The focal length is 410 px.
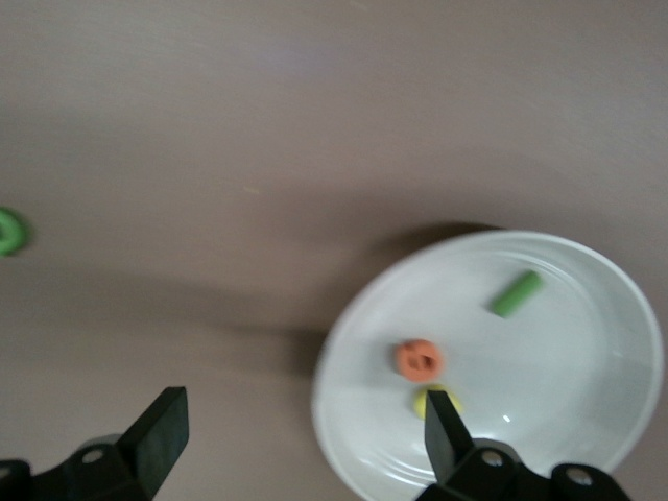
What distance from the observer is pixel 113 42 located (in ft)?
0.632

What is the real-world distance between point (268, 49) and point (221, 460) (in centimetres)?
25.4

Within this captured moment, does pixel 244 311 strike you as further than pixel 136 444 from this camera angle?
Yes

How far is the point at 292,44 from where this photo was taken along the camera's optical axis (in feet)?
0.642

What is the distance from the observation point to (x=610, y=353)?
9.50 inches

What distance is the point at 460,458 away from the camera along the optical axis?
111 millimetres

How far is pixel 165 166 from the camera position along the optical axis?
21.1 centimetres

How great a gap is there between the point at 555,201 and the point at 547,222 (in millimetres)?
12

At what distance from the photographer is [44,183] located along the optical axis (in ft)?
0.692

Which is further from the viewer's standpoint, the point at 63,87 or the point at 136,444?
the point at 63,87

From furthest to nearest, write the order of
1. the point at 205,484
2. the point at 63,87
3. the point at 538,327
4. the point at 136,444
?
the point at 205,484, the point at 538,327, the point at 63,87, the point at 136,444

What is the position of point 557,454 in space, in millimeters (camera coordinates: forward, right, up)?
(263, 146, -133)

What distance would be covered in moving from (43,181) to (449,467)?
232mm

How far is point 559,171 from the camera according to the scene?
0.717 feet

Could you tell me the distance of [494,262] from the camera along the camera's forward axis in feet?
0.737

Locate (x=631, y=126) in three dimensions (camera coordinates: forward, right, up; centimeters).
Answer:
(21.3, 15.7, 6.7)

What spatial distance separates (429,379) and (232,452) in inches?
5.53
